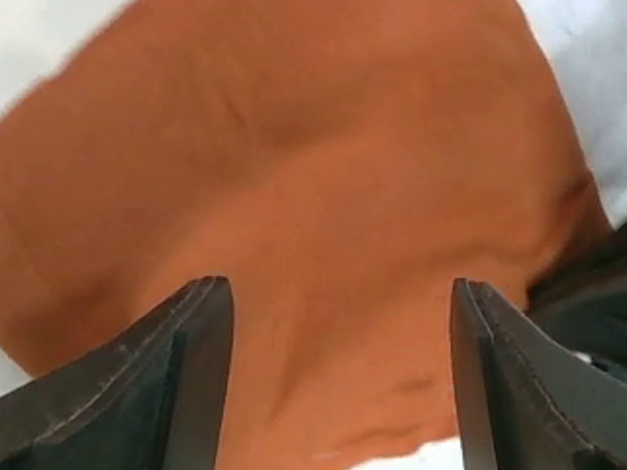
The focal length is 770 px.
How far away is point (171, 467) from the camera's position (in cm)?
10.5

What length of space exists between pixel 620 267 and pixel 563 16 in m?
0.082

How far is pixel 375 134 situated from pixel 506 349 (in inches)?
4.44

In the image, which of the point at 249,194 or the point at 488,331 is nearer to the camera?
the point at 488,331

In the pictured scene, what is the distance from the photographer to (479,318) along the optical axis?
0.117 meters

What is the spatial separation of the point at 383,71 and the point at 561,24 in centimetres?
7.9

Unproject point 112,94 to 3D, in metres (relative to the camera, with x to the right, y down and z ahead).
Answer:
(-0.042, -0.030, 0.164)

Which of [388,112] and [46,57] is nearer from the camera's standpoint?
[46,57]

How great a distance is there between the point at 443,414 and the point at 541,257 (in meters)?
0.063

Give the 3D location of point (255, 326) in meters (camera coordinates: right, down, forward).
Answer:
(-0.015, 0.023, 0.203)

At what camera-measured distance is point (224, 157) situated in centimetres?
18.3

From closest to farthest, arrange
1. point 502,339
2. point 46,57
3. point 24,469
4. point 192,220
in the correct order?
1. point 24,469
2. point 502,339
3. point 46,57
4. point 192,220

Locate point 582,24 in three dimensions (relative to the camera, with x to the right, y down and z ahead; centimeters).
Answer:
(8.9, -7.0, 24.6)

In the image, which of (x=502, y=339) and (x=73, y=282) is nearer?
(x=502, y=339)

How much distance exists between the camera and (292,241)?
203mm

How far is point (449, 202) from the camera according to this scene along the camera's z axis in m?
0.230

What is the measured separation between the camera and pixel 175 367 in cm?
10.7

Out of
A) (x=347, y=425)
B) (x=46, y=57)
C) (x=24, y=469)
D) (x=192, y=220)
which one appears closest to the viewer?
(x=24, y=469)

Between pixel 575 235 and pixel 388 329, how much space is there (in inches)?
3.21

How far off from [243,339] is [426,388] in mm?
75

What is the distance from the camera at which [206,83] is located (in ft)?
0.571

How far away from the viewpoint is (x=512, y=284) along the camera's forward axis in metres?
0.258

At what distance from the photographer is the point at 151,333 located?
0.370 ft
